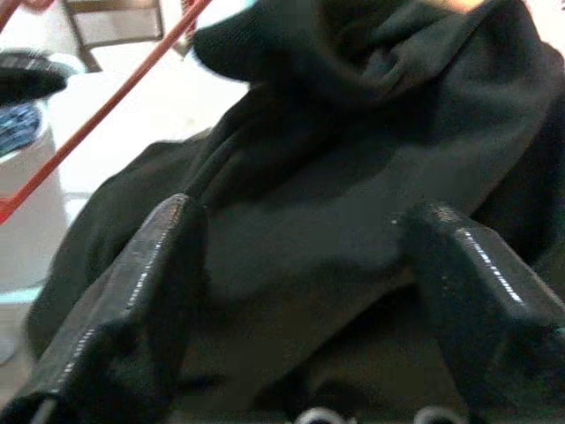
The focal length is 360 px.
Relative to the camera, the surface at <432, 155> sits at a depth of 0.12 m.
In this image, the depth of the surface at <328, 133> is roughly 0.13 m.
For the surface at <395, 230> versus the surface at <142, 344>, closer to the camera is the surface at <142, 344>.
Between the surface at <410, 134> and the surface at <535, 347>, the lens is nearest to the surface at <535, 347>.
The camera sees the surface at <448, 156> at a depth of 0.11 m.
